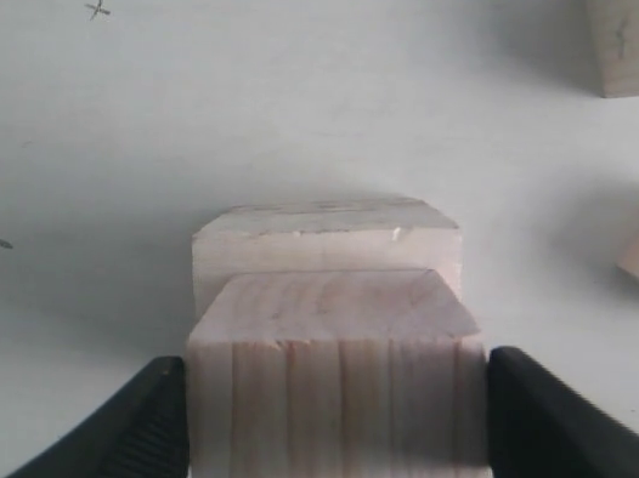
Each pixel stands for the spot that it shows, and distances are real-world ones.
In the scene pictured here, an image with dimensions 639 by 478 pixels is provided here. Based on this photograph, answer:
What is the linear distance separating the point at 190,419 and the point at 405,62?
0.173 meters

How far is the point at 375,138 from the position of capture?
0.245 m

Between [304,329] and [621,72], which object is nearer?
[304,329]

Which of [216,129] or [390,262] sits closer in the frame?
[390,262]

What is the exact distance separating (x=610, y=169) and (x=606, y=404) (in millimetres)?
103

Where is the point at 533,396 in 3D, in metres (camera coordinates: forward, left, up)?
(0.094, -0.034, -0.025)

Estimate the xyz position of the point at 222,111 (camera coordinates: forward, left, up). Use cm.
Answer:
(24.5, 3.9, 5.2)

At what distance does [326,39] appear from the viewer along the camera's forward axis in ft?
0.783

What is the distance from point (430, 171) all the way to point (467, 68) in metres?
0.043

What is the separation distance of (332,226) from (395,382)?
7.9 cm

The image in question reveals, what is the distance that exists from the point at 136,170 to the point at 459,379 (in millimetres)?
178

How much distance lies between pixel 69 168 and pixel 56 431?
0.117m

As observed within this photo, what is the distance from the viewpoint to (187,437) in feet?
0.383

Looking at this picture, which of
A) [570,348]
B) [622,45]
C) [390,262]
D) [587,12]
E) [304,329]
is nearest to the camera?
[304,329]

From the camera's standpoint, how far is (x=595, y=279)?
254mm

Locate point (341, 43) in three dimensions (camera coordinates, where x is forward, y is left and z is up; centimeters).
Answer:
(23.9, -0.9, 7.8)

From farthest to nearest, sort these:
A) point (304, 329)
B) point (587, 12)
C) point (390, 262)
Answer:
point (587, 12)
point (390, 262)
point (304, 329)

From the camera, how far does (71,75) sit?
0.243 meters

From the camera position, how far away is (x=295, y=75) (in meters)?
0.241

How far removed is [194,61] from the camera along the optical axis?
241mm

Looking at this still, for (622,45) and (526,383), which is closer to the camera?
(526,383)

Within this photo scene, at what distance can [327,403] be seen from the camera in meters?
0.113

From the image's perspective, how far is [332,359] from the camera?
0.113 m
